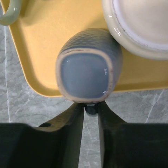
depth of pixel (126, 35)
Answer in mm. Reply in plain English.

The range from the camera to pixel (126, 35) is 87 millimeters.

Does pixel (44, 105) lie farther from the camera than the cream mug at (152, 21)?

Yes

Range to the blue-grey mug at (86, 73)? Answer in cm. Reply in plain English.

Relative to the camera, the blue-grey mug at (86, 73) sits at a depth of 10.1 centimeters.

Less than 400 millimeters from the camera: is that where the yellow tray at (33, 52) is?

Yes

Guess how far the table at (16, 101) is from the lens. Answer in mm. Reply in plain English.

Along the camera's viewing axis, the table at (16, 101) is 241 millimeters out.

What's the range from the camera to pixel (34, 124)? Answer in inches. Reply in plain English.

Pixel (34, 124) lies at roughly 9.9 inches from the camera.

